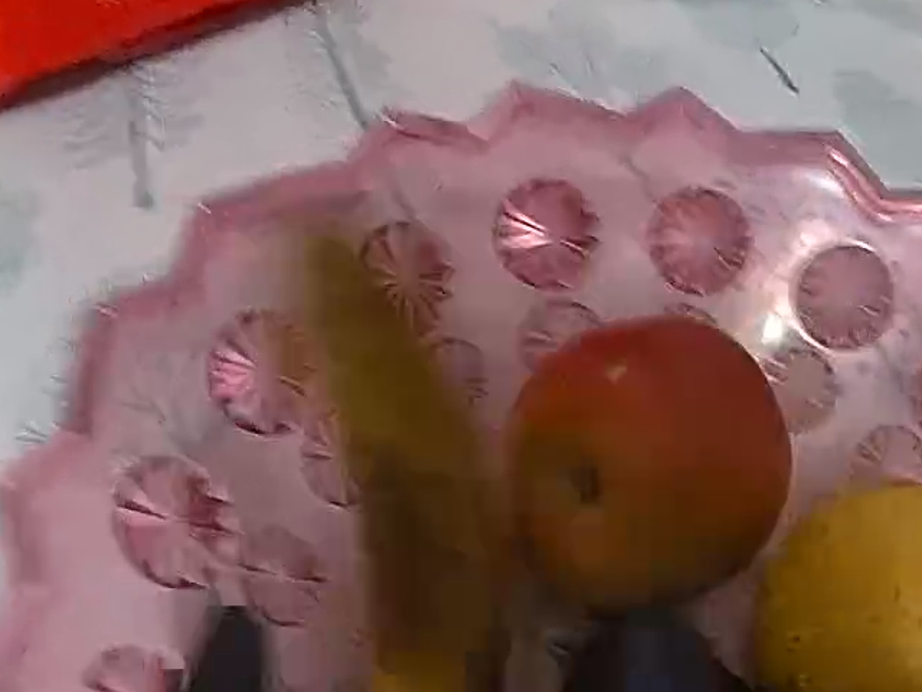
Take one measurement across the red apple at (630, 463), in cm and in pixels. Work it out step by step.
Actual span ≈ 6.3 cm
Opposite edges: (507, 478), (792, 445)
Span in pixels = √((792 - 507)² + (478 - 445)²) = 287 px
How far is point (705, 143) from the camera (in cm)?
22.7
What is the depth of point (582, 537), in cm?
18.3
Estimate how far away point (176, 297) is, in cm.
19.4
